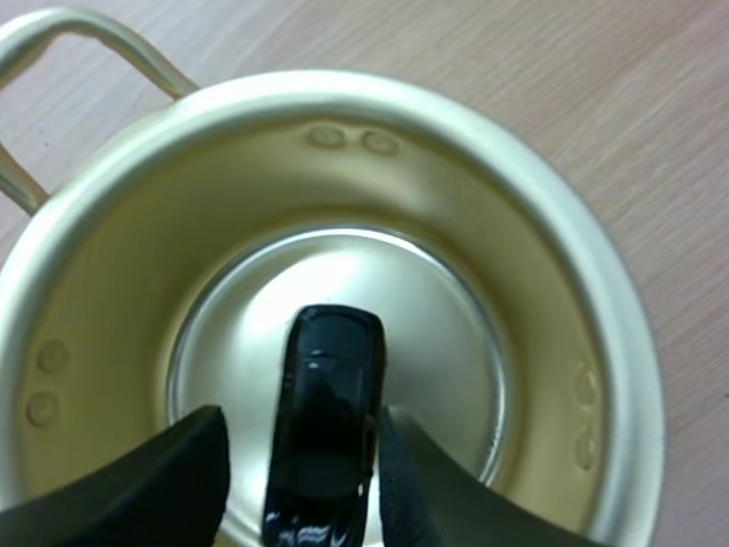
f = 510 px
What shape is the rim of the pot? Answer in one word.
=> Round
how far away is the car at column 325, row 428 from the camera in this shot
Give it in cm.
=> 12
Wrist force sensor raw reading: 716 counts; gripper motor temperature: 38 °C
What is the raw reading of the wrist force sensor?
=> 716 counts
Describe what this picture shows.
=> A robot gripper's dark fingers are on either side of a shiny black toy car, above or inside a gold-coloured metal pot on a wood-grain surface.
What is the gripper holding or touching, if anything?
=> A shiny black toy car
